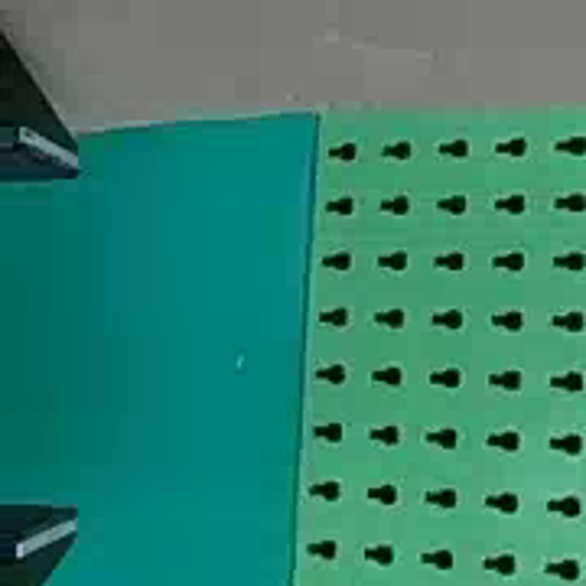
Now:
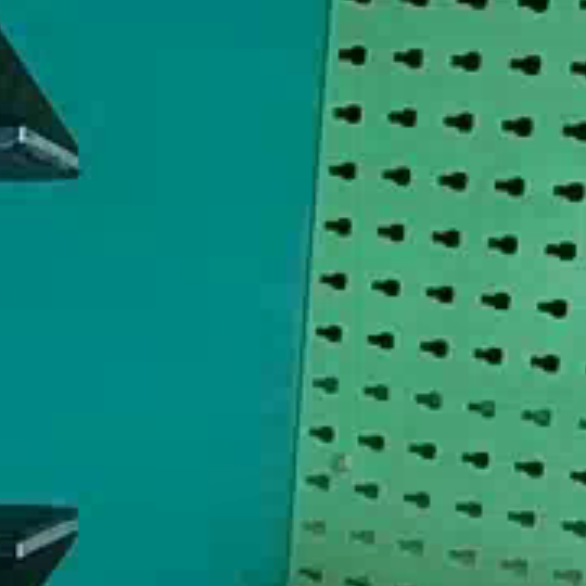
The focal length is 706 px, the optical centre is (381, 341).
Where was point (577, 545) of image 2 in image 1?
out of view
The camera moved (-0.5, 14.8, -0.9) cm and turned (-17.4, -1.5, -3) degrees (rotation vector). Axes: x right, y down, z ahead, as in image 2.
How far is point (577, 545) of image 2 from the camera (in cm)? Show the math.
In image 1: out of view, so can't triangulate
Depth by eye ≈ 67.7 cm
